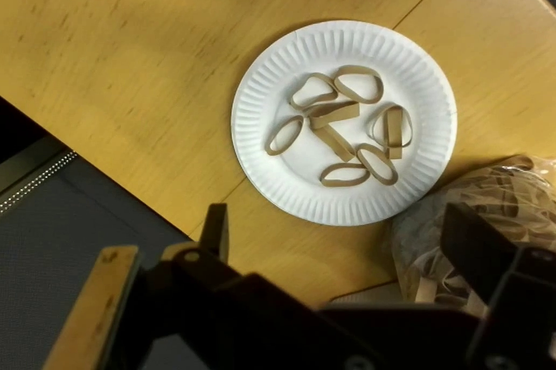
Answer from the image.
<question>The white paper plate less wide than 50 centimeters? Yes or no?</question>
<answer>yes</answer>
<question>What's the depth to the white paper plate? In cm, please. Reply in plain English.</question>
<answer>The white paper plate lies at roughly 37.4 centimeters from the camera.</answer>
